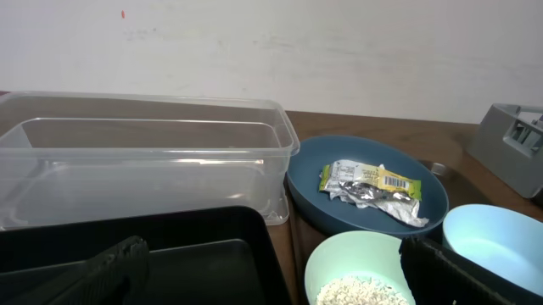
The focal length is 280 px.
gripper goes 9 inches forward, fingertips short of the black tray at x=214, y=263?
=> no
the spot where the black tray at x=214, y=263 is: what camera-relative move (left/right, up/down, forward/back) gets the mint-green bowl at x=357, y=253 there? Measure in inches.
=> left 5.5, down 0.5, forward 0.2
